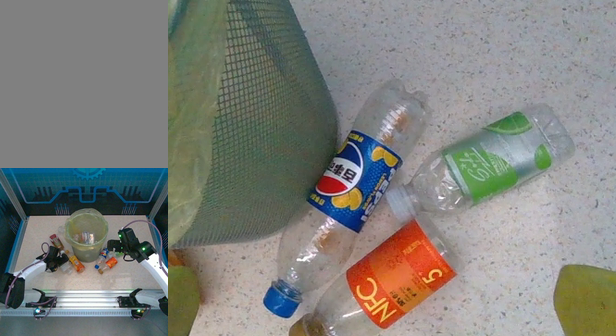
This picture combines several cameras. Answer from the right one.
**Question:** Shift needed to aim at the orange NFC bottle seen at (395,286), excluding any forward motion?
Options: right 1.9 cm, up 14.7 cm | right 1.9 cm, down 14.7 cm
**Answer:** right 1.9 cm, down 14.7 cm

**Question:** left/right distance from the fingertips to the green-labelled bottle seen at (497,157)
Options: right 10.4 cm | left 10.4 cm
**Answer:** right 10.4 cm

**Question:** How far does the Pepsi bottle seen at (354,178) sit from the gripper fingertips?
Options: 9.6 cm | 21.8 cm | 14.4 cm
**Answer:** 21.8 cm

**Question:** Would the orange NFC bottle seen at (395,286) remain out ahead of the end effector after it moves 30 cm forward?
Options: Yes | No
**Answer:** No

